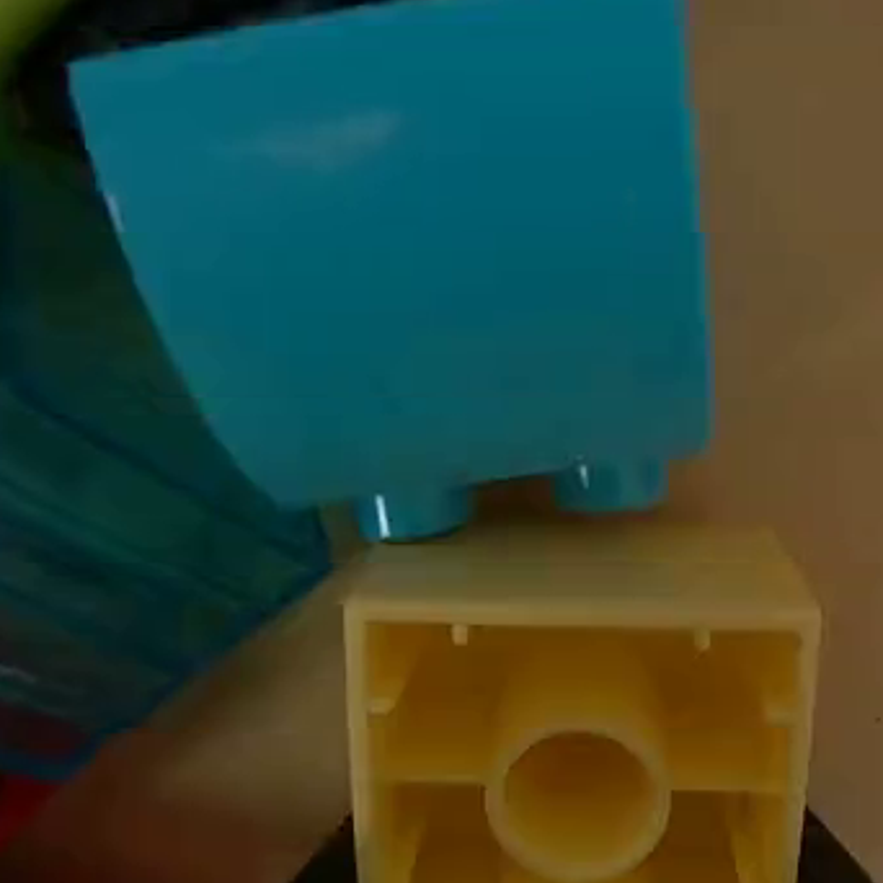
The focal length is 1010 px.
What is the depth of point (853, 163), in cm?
8.2
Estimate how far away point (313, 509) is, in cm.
7.7
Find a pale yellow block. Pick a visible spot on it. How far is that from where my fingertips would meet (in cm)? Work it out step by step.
Where the fingertips would meet: pixel (577, 856), depth: about 9.5 cm
Pale yellow block: pixel (582, 700), depth: about 7.0 cm
Forward = object depth - fingertip depth = 7.0 - 9.5 = -2.5 cm
Right of the fingertips: about 0.0 cm
Down from the fingertips: about -2.0 cm
Total distance = sqrt(forward^2 + right^2 + down^2) = sqrt((-2.5)^2 + 0.0^2 + (-2.0)^2) = 3.2 cm
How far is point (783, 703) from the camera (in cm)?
7.1
